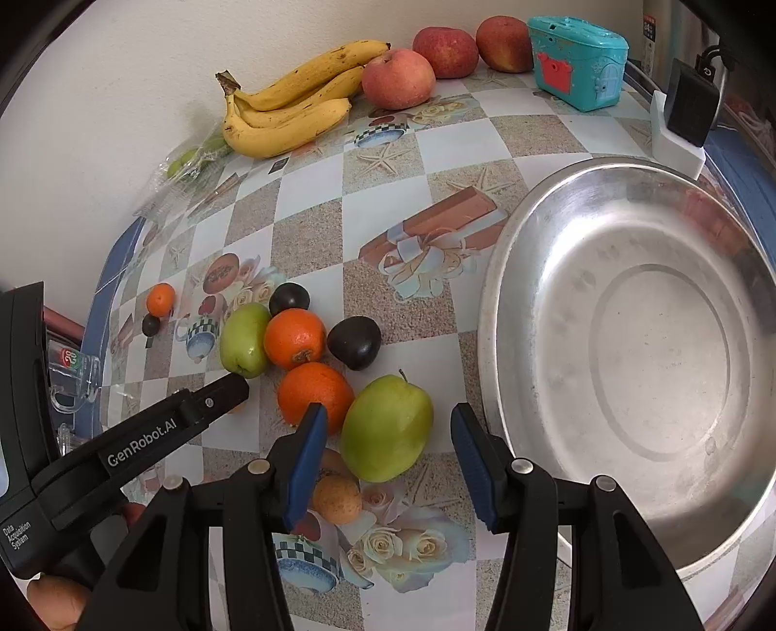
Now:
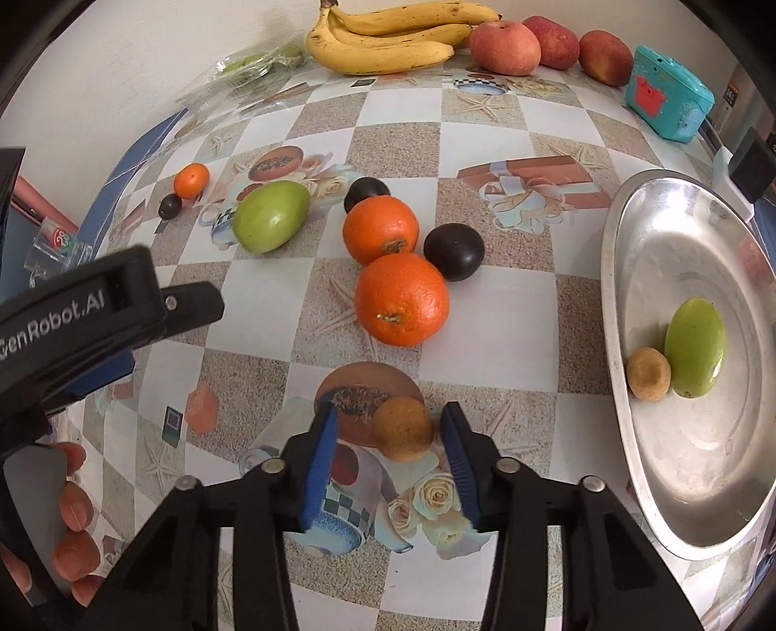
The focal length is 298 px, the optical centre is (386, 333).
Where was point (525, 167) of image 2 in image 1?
[422, 221]
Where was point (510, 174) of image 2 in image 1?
[407, 236]
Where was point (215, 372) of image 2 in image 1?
[213, 465]
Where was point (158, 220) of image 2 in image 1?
[144, 337]
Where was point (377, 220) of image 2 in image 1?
[284, 337]
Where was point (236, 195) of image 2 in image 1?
[198, 309]
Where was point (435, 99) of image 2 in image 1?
[337, 169]
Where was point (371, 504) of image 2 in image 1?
[334, 553]
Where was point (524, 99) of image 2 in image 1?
[422, 134]
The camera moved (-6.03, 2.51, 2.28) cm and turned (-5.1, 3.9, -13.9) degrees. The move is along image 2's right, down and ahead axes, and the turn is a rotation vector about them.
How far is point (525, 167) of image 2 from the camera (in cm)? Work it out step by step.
In image 1: (422, 221)
Lens distortion: too large to triangulate
Estimated depth ≈ 15.7 cm
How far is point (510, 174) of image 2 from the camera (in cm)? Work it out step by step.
In image 1: (407, 236)
Lens distortion: too large to triangulate
Estimated depth ≈ 15.7 cm
